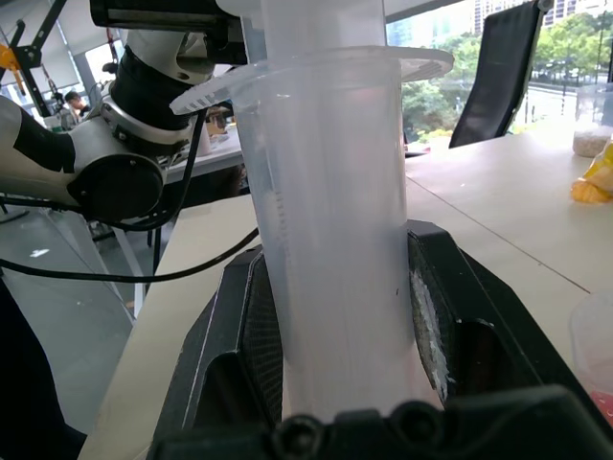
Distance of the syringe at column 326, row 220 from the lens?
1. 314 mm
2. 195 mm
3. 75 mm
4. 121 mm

3. 75 mm

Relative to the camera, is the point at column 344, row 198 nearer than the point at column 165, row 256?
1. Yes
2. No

1. Yes

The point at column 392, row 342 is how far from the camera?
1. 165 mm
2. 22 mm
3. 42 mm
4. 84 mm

4. 84 mm

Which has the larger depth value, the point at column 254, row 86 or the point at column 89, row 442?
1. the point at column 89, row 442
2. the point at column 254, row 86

1. the point at column 89, row 442

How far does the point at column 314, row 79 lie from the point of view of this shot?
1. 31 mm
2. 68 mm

2. 68 mm

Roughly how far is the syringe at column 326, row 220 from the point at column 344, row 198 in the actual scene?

6 mm.

